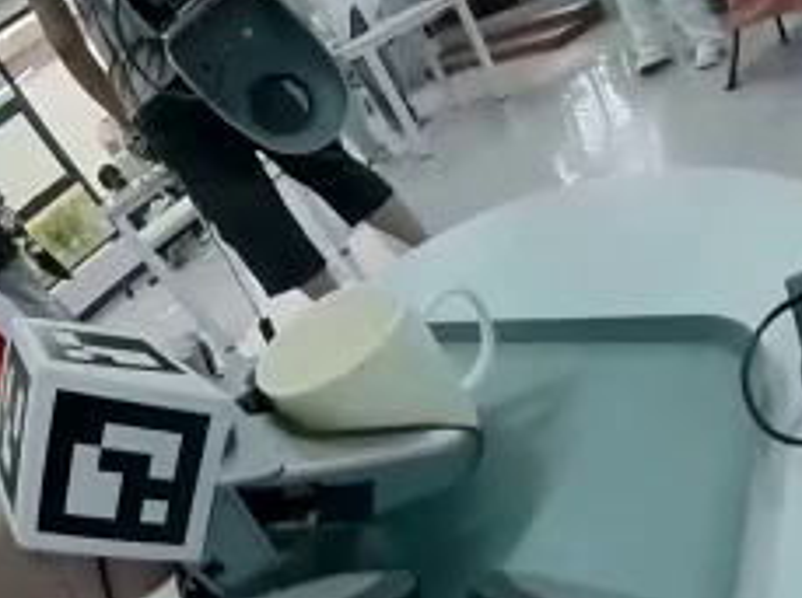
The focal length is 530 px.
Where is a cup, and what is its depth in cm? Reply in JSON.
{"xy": [351, 354], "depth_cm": 23.1}
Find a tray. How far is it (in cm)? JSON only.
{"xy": [649, 442], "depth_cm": 23.5}
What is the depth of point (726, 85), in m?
1.95
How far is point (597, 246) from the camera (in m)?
0.38
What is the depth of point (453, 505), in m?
0.26
